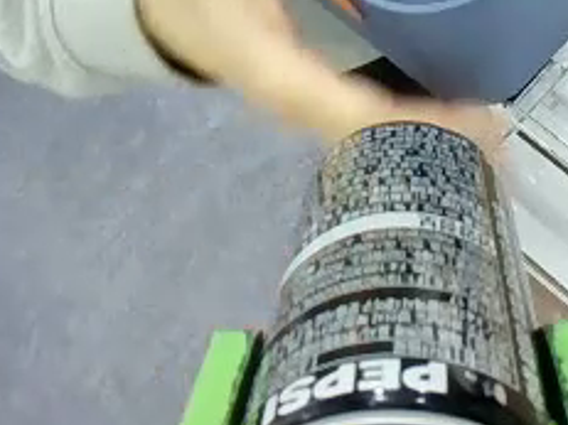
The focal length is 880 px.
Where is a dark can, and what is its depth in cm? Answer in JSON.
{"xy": [397, 347], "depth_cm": 11.3}
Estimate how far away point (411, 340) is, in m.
0.115
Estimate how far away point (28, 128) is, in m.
1.989
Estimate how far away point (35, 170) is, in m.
1.931
